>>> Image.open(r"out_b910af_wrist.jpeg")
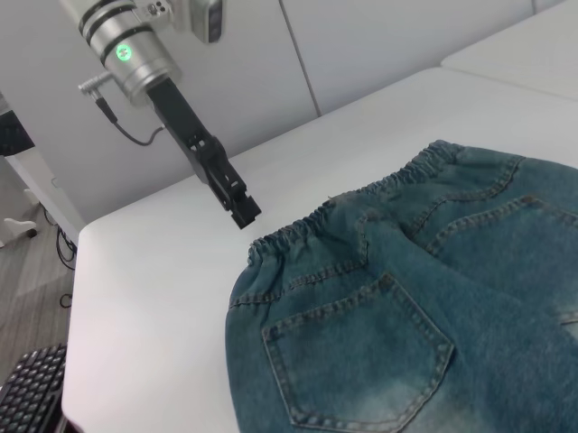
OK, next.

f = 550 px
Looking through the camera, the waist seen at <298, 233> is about 55 centimeters away.
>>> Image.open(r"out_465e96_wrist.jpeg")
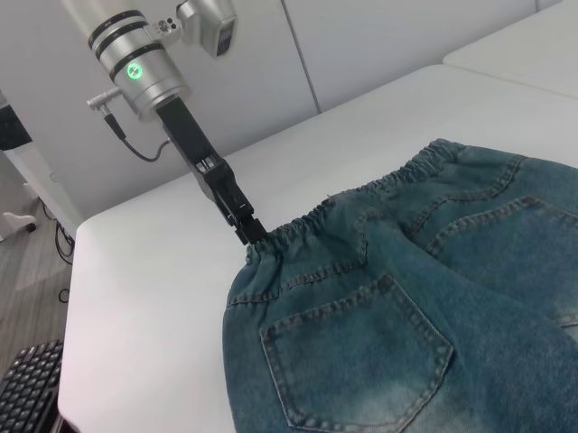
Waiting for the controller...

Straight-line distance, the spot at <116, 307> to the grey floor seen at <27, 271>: 209 centimeters.
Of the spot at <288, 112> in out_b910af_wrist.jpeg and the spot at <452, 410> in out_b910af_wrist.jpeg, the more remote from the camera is the spot at <288, 112> in out_b910af_wrist.jpeg.
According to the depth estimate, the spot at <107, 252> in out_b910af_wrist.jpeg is 71 centimeters from the camera.
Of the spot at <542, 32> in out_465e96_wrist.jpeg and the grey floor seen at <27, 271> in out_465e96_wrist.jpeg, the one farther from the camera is the grey floor seen at <27, 271> in out_465e96_wrist.jpeg.
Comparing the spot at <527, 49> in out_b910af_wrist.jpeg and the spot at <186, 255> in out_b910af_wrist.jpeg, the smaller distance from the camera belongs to the spot at <186, 255> in out_b910af_wrist.jpeg.
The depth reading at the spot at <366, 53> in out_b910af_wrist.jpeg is 86 centimeters.
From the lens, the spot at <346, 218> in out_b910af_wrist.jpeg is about 52 centimeters away.
